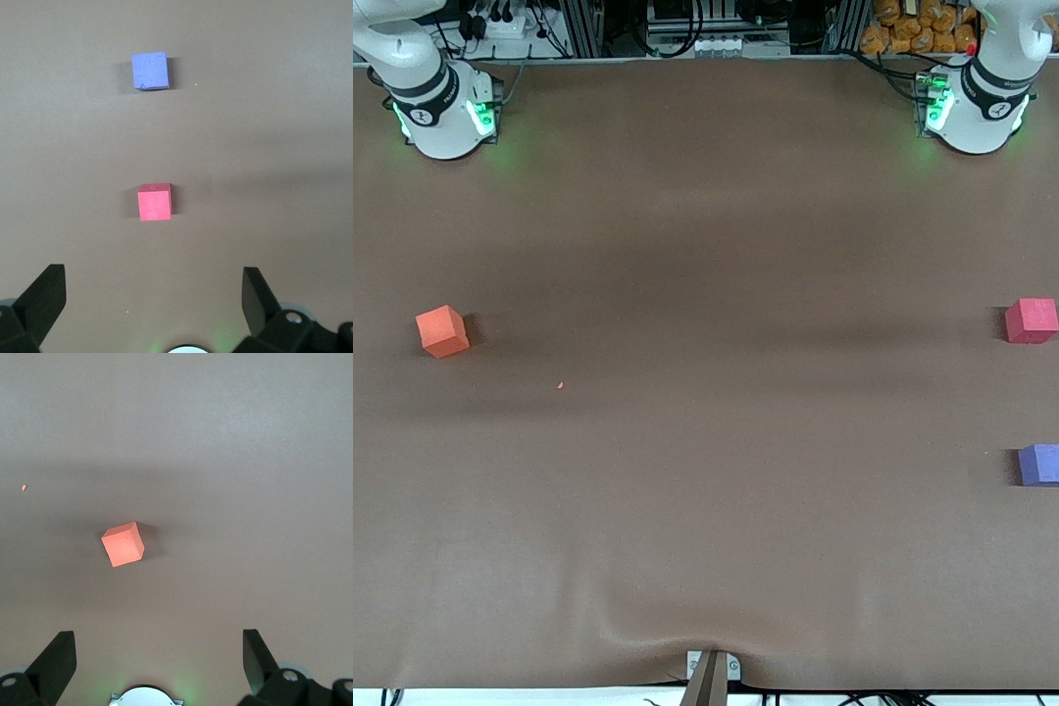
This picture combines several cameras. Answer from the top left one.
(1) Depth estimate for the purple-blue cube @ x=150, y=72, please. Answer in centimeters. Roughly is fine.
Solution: 54 cm, roughly.
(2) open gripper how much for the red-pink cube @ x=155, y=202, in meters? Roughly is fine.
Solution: It measures about 0.06 m.
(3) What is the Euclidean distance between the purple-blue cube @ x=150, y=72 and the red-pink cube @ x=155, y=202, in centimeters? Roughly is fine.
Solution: The distance is about 24 cm.
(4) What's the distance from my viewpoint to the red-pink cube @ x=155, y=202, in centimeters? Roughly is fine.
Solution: Depth: 58 cm.
